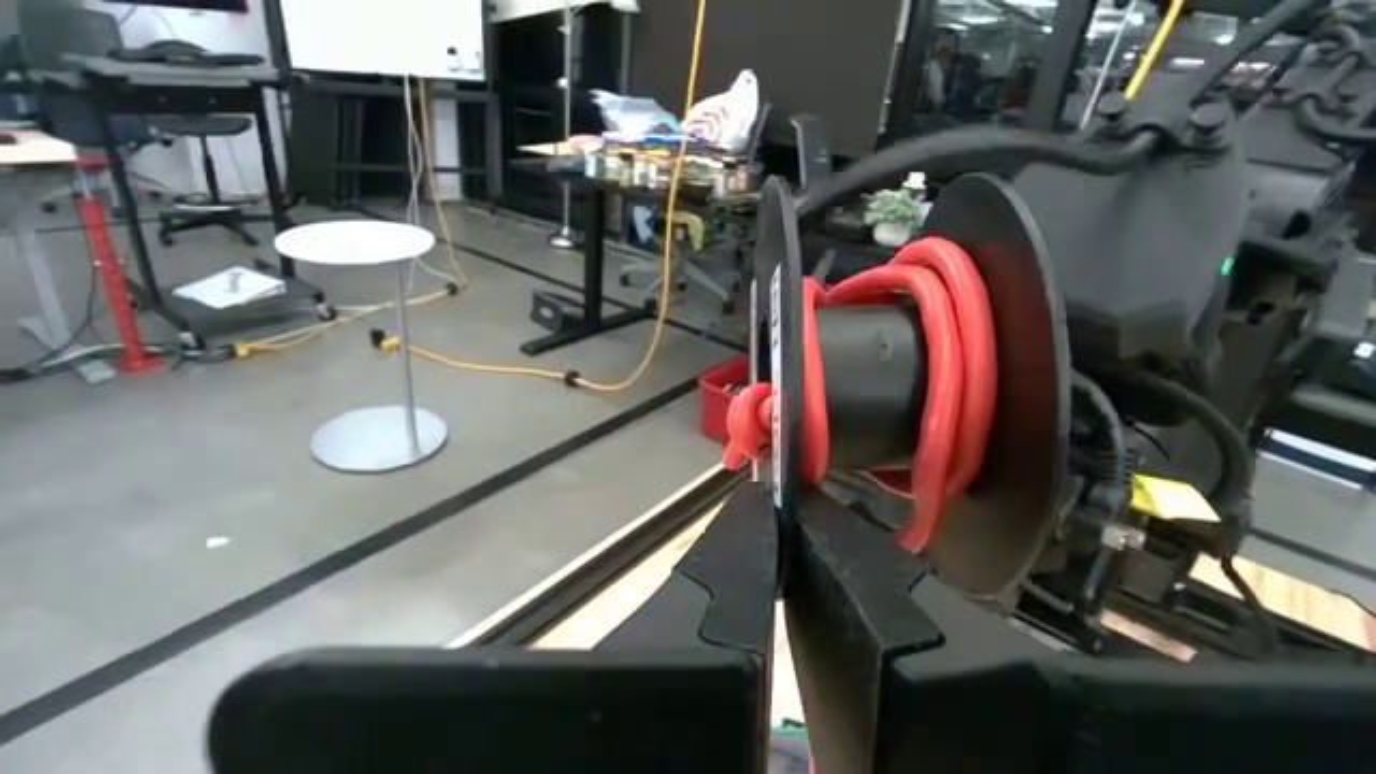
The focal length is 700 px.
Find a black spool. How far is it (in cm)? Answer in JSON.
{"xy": [871, 345], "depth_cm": 12.2}
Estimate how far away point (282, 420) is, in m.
2.31
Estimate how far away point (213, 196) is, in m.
3.65
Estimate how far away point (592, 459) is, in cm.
228.2
